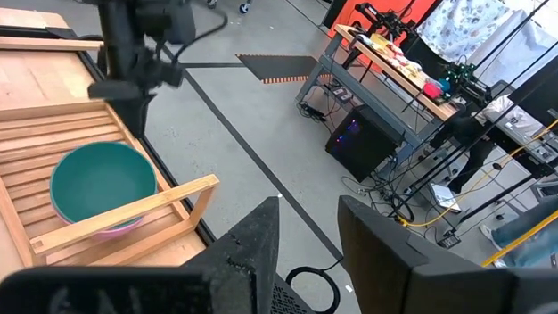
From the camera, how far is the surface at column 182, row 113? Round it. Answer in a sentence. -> Looking through the camera, the surface at column 182, row 113 is about 211 cm away.
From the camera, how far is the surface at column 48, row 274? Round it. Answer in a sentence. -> Looking through the camera, the surface at column 48, row 274 is about 3 cm away.
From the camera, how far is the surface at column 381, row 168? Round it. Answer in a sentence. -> Looking through the camera, the surface at column 381, row 168 is about 259 cm away.
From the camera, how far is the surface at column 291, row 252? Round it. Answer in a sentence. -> Looking through the camera, the surface at column 291, row 252 is about 171 cm away.
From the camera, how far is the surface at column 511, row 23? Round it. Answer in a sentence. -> Looking through the camera, the surface at column 511, row 23 is about 333 cm away.
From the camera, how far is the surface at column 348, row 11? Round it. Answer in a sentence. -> Looking through the camera, the surface at column 348, row 11 is about 505 cm away.
